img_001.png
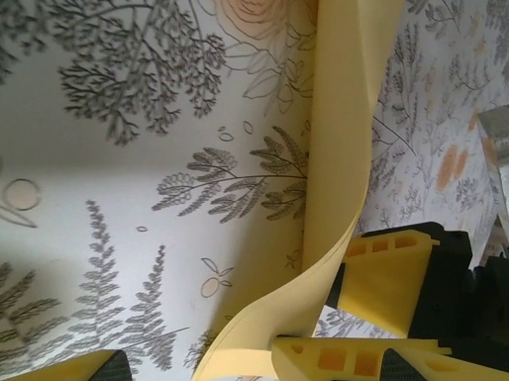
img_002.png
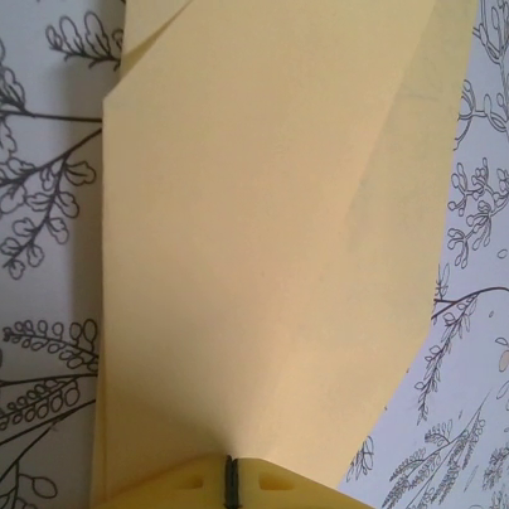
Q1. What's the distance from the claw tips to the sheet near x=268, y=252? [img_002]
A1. ~4.4 cm

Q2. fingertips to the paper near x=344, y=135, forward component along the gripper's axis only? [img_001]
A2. ~7.0 cm

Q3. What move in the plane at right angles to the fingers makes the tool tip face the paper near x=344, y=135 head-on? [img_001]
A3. right 3.3 cm, then up 4.0 cm

